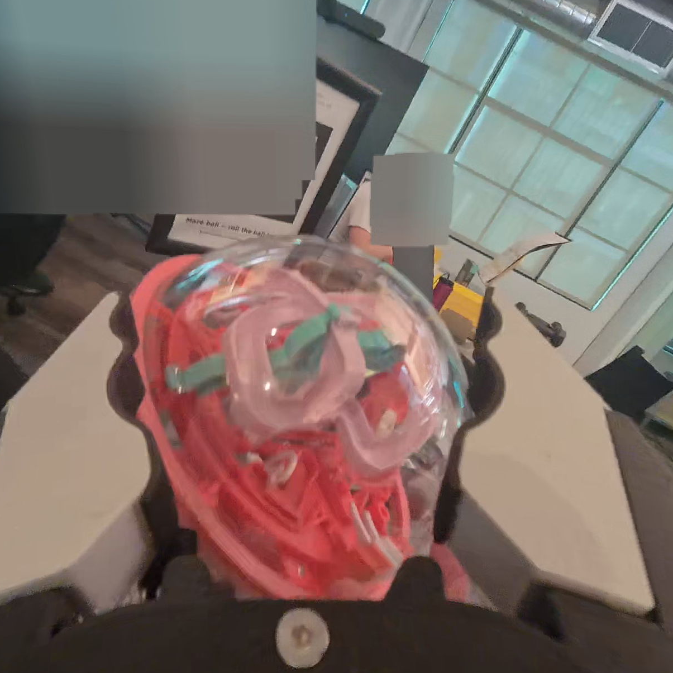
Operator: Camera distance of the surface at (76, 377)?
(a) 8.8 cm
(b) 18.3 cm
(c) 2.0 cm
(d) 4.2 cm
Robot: a
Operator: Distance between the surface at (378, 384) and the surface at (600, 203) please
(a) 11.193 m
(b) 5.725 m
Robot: b
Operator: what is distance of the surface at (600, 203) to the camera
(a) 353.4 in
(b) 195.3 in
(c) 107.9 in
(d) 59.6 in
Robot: b
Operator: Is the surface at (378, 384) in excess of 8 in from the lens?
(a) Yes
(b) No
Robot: b
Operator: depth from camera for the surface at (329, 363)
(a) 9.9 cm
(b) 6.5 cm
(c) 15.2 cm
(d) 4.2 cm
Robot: c
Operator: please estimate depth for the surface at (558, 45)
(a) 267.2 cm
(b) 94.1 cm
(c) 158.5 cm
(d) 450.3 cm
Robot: d
